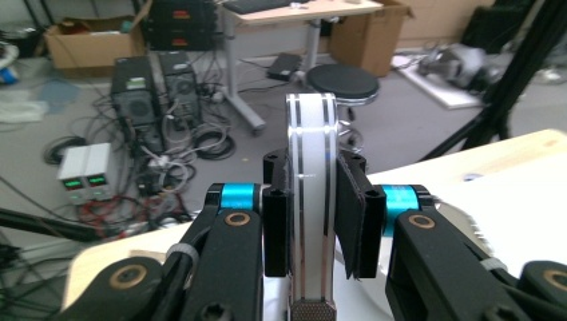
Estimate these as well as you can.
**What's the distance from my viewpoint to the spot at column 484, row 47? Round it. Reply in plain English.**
The scene depth at the spot at column 484, row 47 is 9 feet.

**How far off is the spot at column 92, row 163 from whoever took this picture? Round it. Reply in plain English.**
The distance from the camera to the spot at column 92, row 163 is 4 feet.

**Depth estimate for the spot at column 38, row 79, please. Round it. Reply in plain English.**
The spot at column 38, row 79 appears at a camera distance of 7 feet.

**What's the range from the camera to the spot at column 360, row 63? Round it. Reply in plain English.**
Looking through the camera, the spot at column 360, row 63 is about 7 feet away.

